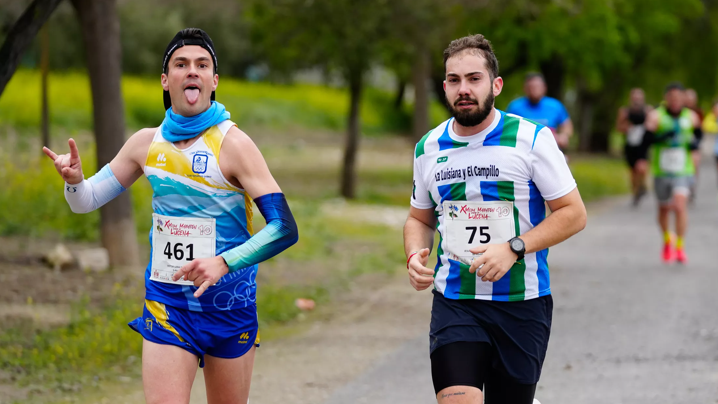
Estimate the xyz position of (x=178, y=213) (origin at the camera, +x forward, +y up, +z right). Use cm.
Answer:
(462, -5, -72)

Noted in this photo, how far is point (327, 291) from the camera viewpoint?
39.5ft

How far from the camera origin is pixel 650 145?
1724 cm

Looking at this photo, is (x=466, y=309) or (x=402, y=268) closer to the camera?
(x=466, y=309)

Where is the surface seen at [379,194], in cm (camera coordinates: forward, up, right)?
(2332, 16, 42)

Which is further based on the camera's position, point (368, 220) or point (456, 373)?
point (368, 220)

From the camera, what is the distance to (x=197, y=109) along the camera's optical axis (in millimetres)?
4618

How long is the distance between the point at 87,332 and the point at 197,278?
204 inches

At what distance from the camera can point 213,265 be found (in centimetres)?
435

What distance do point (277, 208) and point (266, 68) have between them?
195ft

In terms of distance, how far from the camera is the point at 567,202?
4536 millimetres

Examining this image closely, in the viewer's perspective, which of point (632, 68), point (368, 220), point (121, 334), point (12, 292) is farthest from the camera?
point (632, 68)

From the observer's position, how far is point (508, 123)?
15.1 ft

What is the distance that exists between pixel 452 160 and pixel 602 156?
38.2 metres

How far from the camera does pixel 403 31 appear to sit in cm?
2017

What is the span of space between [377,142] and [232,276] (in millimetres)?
41524

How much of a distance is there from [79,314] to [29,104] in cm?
2791

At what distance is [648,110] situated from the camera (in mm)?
22755

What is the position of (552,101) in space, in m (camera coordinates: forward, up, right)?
(12.77, 1.12, 2.15)

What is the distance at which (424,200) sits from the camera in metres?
4.78

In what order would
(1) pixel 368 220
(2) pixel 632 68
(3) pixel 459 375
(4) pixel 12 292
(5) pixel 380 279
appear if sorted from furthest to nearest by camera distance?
(2) pixel 632 68
(1) pixel 368 220
(5) pixel 380 279
(4) pixel 12 292
(3) pixel 459 375

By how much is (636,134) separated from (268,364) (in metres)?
13.8
